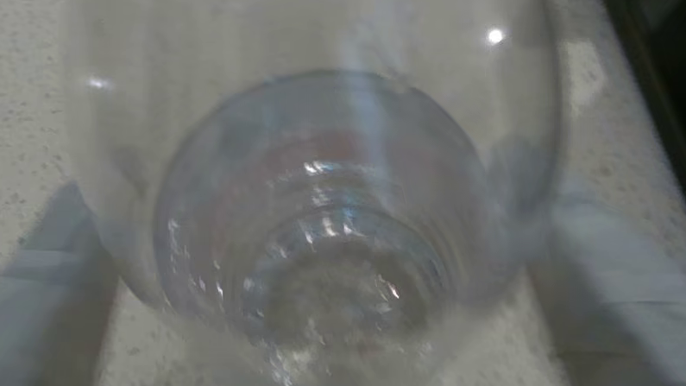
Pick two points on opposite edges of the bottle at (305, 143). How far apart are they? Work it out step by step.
True span: about 21.2 cm
Edges: (71, 143), (558, 143)
Span in pixels = 558 - 71 = 487 px
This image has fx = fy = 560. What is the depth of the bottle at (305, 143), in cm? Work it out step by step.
Depth = focal length * true span / span in pixels = 560 * 21.2 / 487 = 24.4 cm
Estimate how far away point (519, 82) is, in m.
0.24
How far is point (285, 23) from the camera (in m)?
0.27
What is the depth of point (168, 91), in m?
0.26
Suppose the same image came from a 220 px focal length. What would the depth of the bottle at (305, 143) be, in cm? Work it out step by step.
Depth = focal length * true span / span in pixels = 220 * 21.2 / 487 = 9.6 cm
